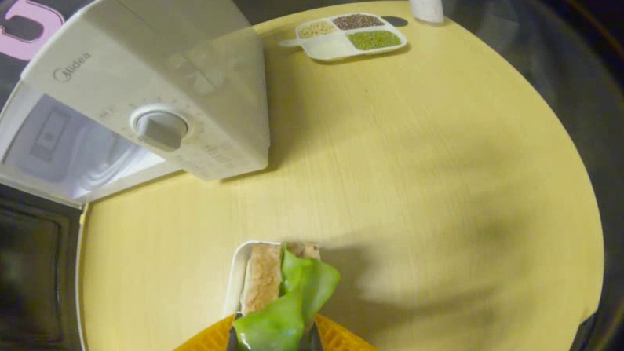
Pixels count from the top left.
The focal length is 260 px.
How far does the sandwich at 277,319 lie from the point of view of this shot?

Roughly 9.5cm.

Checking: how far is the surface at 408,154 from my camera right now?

Roughly 24.2cm.

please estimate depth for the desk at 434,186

Roughly 22.1cm.

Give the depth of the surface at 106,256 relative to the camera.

Roughly 28.4cm.

